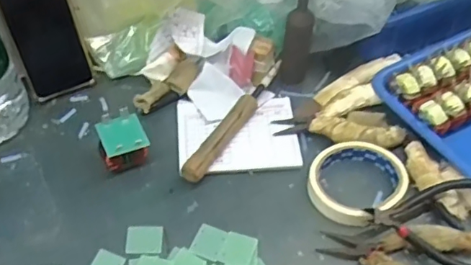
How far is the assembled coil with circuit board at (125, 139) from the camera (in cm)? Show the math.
Opposite edges: (114, 117), (131, 168)
Real size: about 5.7 cm
Size in the image = sqrt((131 - 114)^2 + (168 - 117)^2) = 54 px
Focal length: about 530 px
Distance from the camera = focal length * real size / size in the image = 530 * 5.7 / 54 = 55.9 cm
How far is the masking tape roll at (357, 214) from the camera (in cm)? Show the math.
Opposite edges: (306, 183), (409, 183)
Real size: about 10.4 cm
Size in the image = 409 - 306 = 103 px
Distance from the camera = focal length * real size / size in the image = 530 * 10.4 / 103 = 53.5 cm
